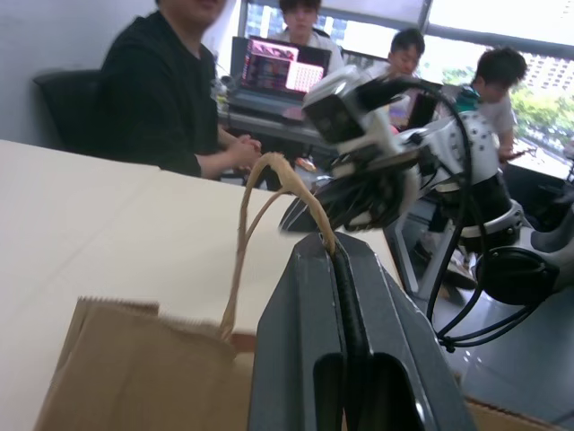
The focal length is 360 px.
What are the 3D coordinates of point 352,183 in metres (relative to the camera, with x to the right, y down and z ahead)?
(0.049, -0.025, 0.267)

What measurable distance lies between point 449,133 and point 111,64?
0.81 meters

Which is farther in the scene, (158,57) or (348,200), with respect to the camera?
(158,57)

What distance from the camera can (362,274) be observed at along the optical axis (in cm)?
7.1

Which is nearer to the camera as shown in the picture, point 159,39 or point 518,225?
point 518,225

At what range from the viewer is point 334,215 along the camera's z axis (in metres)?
0.26

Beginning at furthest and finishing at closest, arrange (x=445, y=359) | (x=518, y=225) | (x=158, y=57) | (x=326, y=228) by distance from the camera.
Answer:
(x=158, y=57) → (x=518, y=225) → (x=326, y=228) → (x=445, y=359)

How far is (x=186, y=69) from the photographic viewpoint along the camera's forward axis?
903mm

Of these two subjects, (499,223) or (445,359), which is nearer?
(445,359)

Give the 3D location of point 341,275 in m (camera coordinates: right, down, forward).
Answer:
(0.011, 0.012, 0.074)

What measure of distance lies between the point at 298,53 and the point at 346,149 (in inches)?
37.76

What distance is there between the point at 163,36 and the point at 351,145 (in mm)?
802

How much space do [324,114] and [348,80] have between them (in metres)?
0.03

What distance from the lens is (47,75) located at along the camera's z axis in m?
0.86

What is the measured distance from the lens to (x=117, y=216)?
494 millimetres

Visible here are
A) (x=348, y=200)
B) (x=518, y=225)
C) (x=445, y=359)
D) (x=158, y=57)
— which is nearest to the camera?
(x=445, y=359)

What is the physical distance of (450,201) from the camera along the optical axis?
348 millimetres

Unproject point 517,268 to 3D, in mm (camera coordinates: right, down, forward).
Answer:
(229, 52, 349)

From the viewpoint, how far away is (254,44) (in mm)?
1107

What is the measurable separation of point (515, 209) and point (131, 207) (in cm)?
48.9

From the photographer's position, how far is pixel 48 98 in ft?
2.88

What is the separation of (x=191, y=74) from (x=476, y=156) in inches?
31.05

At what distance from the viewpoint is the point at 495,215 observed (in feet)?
1.16
